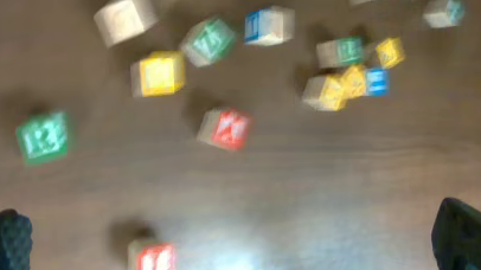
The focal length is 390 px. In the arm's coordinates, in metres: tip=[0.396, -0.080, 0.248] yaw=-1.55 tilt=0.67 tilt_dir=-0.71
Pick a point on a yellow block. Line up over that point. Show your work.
Yellow block: at (162, 68)
Spot straight below the gripper: (71, 138)
Gap right in the image ≈ 0.071 m
Gap up in the image ≈ 0.063 m
Image right, in the arm's axes = (cos(yaw), sin(yaw)) = (cos(-1.55), sin(-1.55)) = (0.021, -1.000)
Image up, in the arm's axes = (-sin(yaw), cos(yaw)) = (1.000, 0.021)
Move = gap right · image right + gap up · image up = 0.071 · (0.021, -1.000) + 0.063 · (1.000, 0.021) = (0.064, -0.070) m
Target = tip + move = (0.396, -0.080) + (0.064, -0.070) = (0.460, -0.150) m
Length of the move = √(0.064² + (-0.070)²) = 0.095 m
Lined up before moving (within 0.02 m)? 0.095 ≥ 0.02, so no
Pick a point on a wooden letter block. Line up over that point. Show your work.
Wooden letter block: at (126, 17)
Spot straight below the gripper: (71, 138)
Gap right in the image ≈ 0.038 m
Gap up in the image ≈ 0.103 m
Image right, in the arm's axes = (cos(yaw), sin(yaw)) = (cos(-1.55), sin(-1.55)) = (0.021, -1.000)
Image up, in the arm's axes = (-sin(yaw), cos(yaw)) = (1.000, 0.021)
Move = gap right · image right + gap up · image up = 0.038 · (0.021, -1.000) + 0.103 · (1.000, 0.021) = (0.104, -0.036) m
Target = tip + move = (0.396, -0.080) + (0.104, -0.036) = (0.500, -0.116) m
Length of the move = √(0.104² + (-0.036)²) = 0.110 m
Lined up before moving (within 0.02 m)? 0.110 ≥ 0.02, so no
